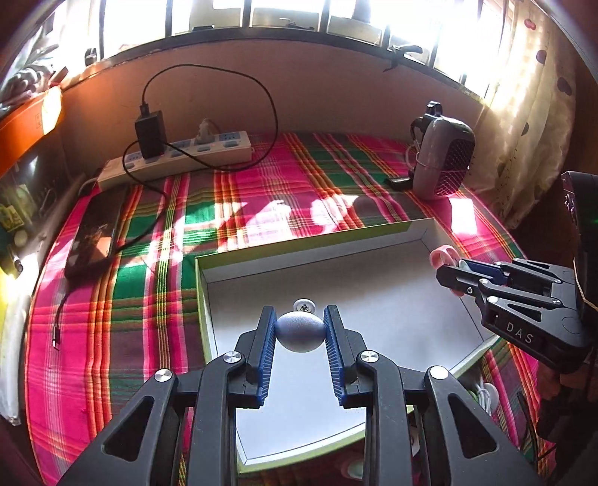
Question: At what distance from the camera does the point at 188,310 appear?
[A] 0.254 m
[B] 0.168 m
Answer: B

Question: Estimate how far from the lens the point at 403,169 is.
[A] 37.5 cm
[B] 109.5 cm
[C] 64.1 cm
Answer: A

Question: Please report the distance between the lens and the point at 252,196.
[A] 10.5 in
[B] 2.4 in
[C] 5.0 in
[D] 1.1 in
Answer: A

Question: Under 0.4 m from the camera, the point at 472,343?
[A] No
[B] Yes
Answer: B

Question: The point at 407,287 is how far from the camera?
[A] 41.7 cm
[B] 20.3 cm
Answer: B

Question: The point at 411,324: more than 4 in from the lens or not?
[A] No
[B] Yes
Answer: B

